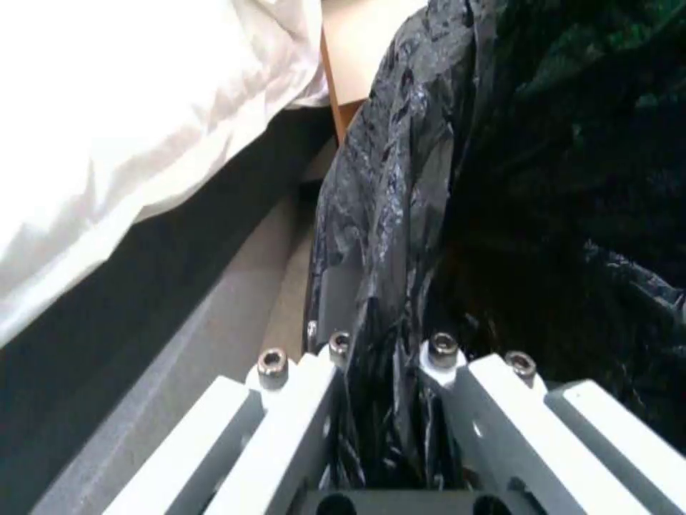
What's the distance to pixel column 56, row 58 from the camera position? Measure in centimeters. It's 27 centimeters away.
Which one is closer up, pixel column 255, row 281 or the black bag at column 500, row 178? The black bag at column 500, row 178 is in front.
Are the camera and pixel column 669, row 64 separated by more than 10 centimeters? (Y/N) Y.
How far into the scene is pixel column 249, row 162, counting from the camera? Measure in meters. The camera is 0.54 meters from pixel column 249, row 162.
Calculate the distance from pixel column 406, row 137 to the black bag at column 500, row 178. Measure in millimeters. The distance is about 90 millimeters.
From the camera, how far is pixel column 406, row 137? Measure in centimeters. 11 centimeters.
